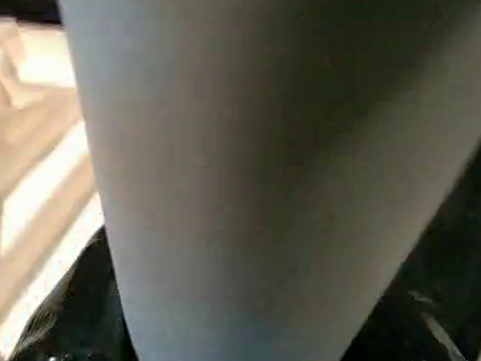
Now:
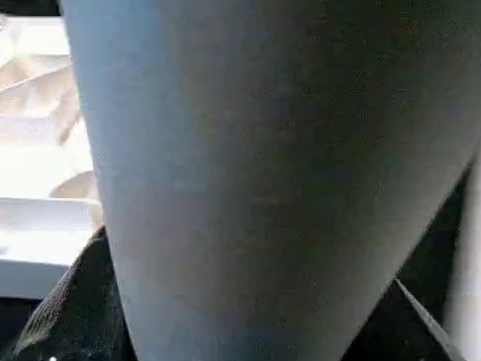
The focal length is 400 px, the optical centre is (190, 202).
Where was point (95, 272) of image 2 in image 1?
on the gripper
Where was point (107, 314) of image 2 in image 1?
on the gripper
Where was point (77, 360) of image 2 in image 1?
on the gripper
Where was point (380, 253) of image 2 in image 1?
on the gripper
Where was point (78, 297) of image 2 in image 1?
on the gripper
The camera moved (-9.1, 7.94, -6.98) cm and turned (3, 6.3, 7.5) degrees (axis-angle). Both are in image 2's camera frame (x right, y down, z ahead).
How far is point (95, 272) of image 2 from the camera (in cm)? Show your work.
In image 1: it moves with the camera, so can't triangulate
Depth by eye ≈ 7.8 cm
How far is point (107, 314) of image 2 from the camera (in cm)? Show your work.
In image 1: it moves with the camera, so can't triangulate
Depth by eye ≈ 7.0 cm
